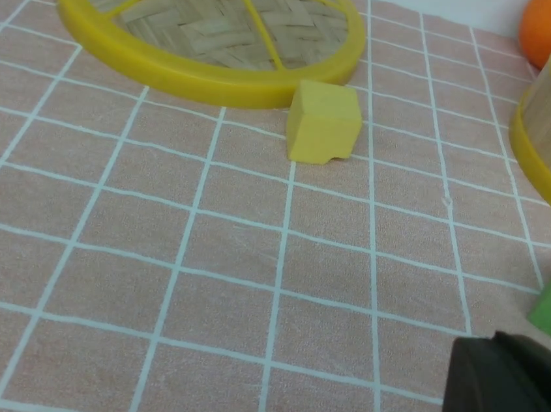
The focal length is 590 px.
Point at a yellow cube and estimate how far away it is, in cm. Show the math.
Position in the image: (324, 114)
Edges: (317, 163), (330, 84)
Size in the image = √((330 − 317)² + (163 − 84)²) = 80 px
Physical size ≈ 4.6 cm
Distance = focal length × physical size / size in the image = 590 × 4.6 / 80 = 33.9 cm
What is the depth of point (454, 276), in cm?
31.1
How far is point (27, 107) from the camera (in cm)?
31.8
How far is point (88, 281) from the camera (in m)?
0.252
